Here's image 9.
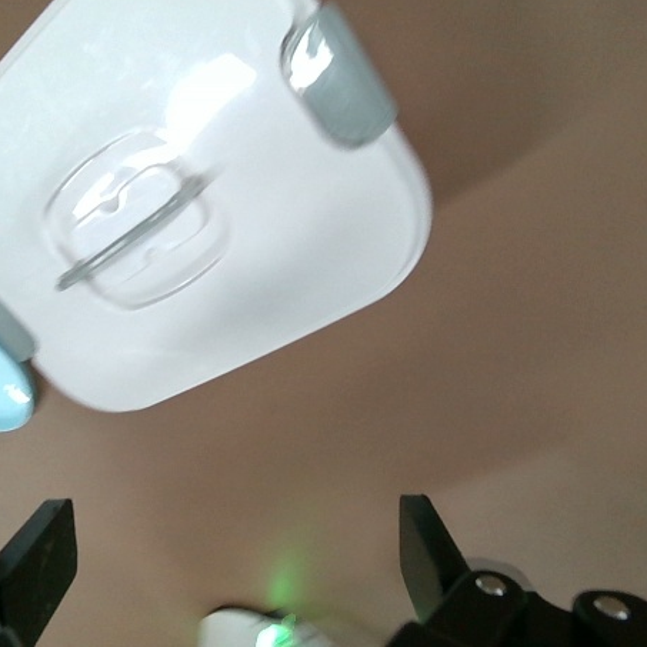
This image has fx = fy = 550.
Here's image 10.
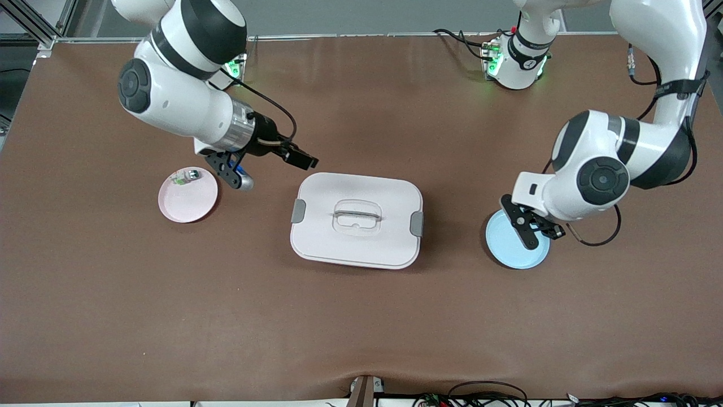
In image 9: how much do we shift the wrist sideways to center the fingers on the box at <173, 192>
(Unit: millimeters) 47 to the left
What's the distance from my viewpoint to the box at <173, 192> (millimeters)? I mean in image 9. 328
